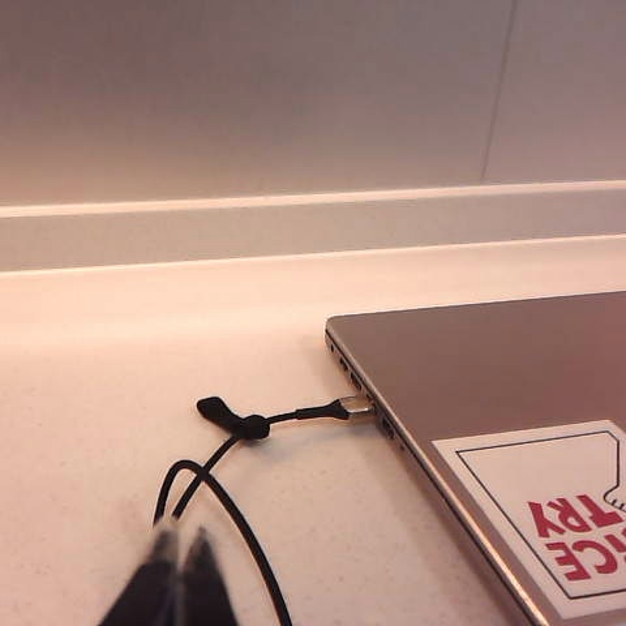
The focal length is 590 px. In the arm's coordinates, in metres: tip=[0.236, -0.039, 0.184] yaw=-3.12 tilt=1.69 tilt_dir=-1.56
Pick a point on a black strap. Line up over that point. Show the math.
Black strap: pixel (232, 417)
Going straight down, the gripper lands: below the picture
Gap right in the picture: about 0.003 m
Gap up in the picture: about 0.190 m
Picture right, in the arm's axes = (cos(yaw), sin(yaw)) = (cos(-3.12), sin(-3.12)) = (-1.000, -0.022)
Picture up, in the arm's axes = (-sin(yaw), cos(yaw)) = (0.022, -1.000)
Move = gap right * picture right + gap up * picture up = 0.003 * (-1.000, -0.022) + 0.190 * (0.022, -1.000) = (0.001, -0.190) m
New position = tip + move = (0.236, -0.039) + (0.001, -0.190) = (0.237, -0.229) m
Distance to move = sqrt(0.001^2 + (-0.190)^2) = 0.190 m
Lined up before the move (within 0.02 m)? 0.190 >= 0.02, so no
